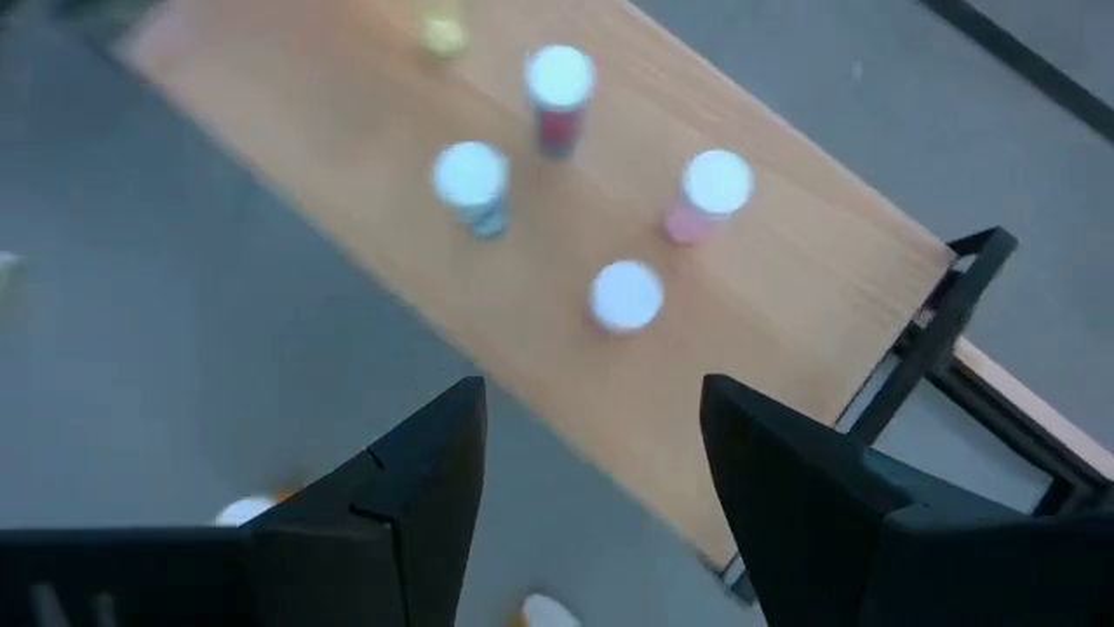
The breadth of the pink bottle at (718, 183) is about 2.2 centimetres.
Of the pink bottle at (718, 183) and the yellowish bottle at (442, 32), the one with the larger depth is the yellowish bottle.
